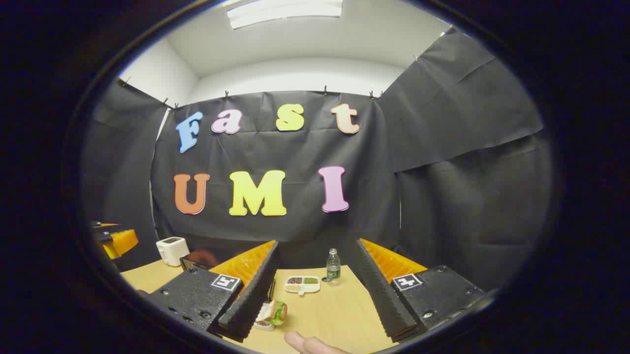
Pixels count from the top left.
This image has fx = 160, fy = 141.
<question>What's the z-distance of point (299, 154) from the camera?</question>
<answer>About 99.5 centimeters from the camera.</answer>
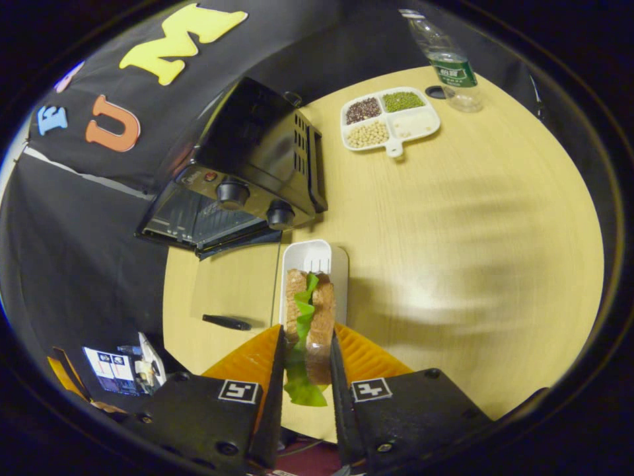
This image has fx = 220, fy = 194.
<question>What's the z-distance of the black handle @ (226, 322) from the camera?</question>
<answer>About 30.8 centimeters from the camera.</answer>
